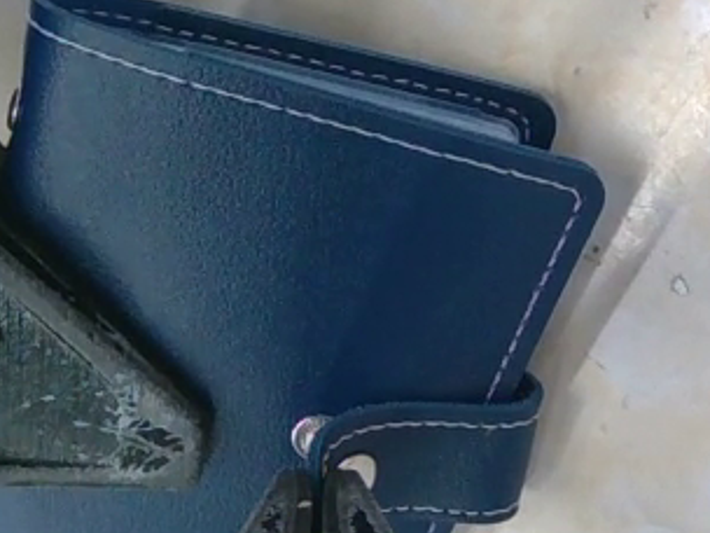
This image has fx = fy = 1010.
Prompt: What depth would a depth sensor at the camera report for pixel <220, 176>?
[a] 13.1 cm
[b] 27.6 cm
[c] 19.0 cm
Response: a

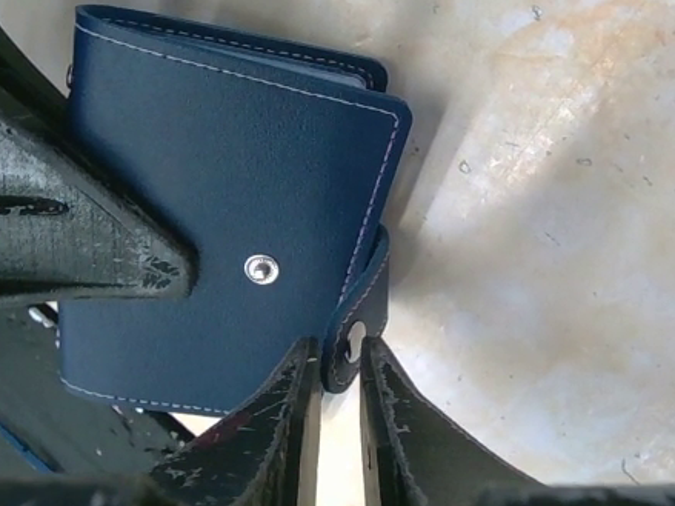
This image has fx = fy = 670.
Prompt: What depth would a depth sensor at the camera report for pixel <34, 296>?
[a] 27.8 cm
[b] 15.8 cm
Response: b

